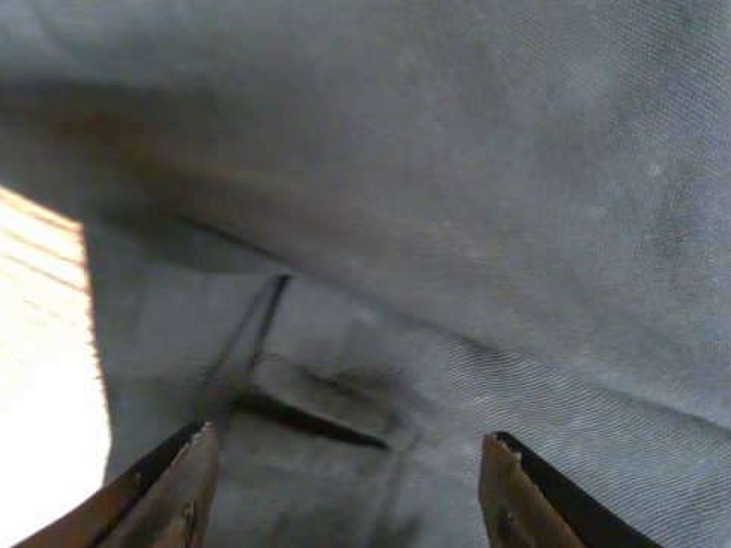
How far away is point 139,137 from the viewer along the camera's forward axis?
110 millimetres

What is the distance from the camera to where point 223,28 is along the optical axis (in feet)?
0.366

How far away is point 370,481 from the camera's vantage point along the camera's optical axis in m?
0.131

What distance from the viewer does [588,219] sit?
0.132 metres

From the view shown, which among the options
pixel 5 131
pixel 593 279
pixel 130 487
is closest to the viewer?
pixel 130 487

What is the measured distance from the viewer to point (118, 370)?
4.66 inches

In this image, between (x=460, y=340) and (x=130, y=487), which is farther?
(x=460, y=340)

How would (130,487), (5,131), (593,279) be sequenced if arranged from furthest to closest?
(593,279)
(5,131)
(130,487)

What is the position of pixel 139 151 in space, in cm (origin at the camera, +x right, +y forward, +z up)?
(-5.1, 11.0, 2.8)

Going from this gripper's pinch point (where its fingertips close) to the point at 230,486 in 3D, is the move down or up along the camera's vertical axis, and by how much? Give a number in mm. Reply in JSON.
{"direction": "down", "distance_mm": 21}

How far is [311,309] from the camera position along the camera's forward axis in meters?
0.124

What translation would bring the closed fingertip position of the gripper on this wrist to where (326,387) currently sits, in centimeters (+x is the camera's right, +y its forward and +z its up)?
(-0.7, 3.1, 0.5)

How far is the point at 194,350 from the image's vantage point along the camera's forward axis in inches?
4.70

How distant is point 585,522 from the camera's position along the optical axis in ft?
0.200

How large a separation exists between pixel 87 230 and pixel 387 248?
0.232 ft

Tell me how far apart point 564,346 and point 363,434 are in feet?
0.195

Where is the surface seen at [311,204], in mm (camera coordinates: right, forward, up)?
(-13, 118, 17)

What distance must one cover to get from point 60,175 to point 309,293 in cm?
6.3

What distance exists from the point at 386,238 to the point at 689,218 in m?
0.083

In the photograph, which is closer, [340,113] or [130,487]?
[130,487]

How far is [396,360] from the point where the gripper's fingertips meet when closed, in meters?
0.038

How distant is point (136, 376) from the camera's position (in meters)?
0.119

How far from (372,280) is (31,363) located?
8.4 centimetres

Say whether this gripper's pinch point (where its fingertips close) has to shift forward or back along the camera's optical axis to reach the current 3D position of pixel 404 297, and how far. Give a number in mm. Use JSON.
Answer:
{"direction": "forward", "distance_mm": 31}

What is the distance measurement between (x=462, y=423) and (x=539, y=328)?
0.033 meters

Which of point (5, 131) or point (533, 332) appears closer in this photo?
point (5, 131)

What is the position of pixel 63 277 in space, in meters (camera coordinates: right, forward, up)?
(-0.072, 0.115, -0.001)
